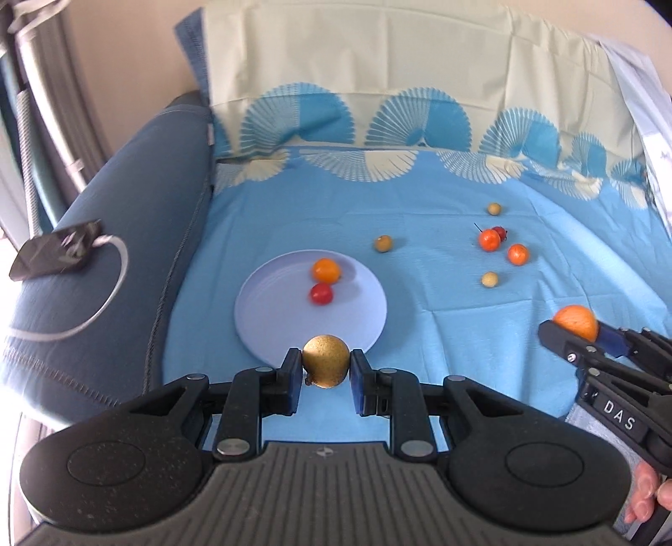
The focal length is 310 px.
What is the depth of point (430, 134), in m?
0.646
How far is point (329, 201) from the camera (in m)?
0.565
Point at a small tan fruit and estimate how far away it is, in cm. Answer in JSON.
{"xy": [488, 279], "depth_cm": 42.4}
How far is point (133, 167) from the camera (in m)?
0.408
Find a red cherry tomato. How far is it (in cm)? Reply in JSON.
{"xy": [320, 292], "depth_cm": 40.6}
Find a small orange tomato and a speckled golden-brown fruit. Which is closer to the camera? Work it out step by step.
Small orange tomato: at (325, 270), depth ≈ 42.7 cm
Speckled golden-brown fruit: at (325, 353), depth ≈ 13.6 cm
Depths: 13.6 < 42.7
Closer: speckled golden-brown fruit
